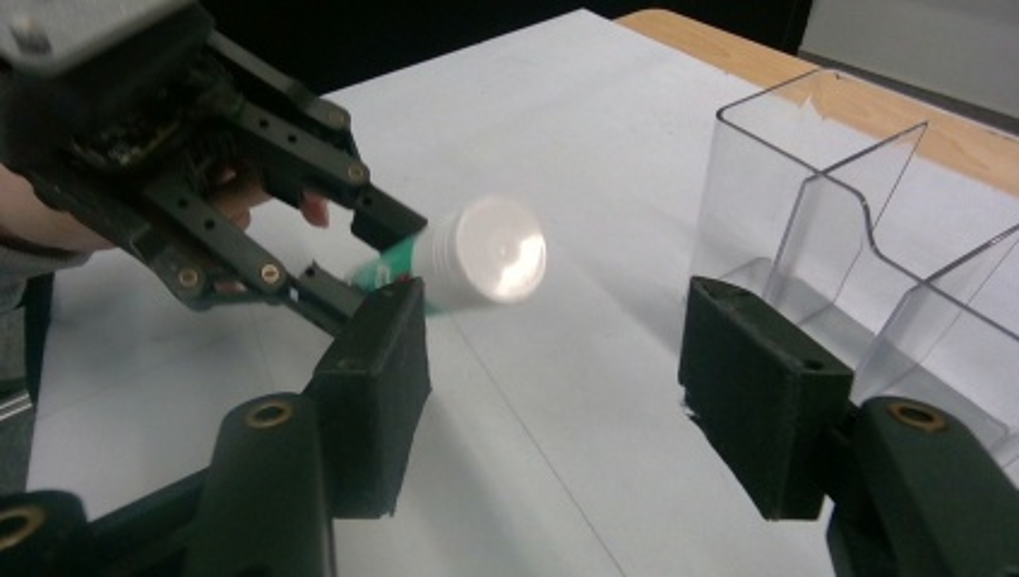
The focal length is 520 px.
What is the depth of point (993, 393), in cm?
13.8
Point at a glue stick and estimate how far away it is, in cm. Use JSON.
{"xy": [477, 256], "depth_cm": 13.4}
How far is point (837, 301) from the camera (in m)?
0.17
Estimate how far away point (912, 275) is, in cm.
14.6
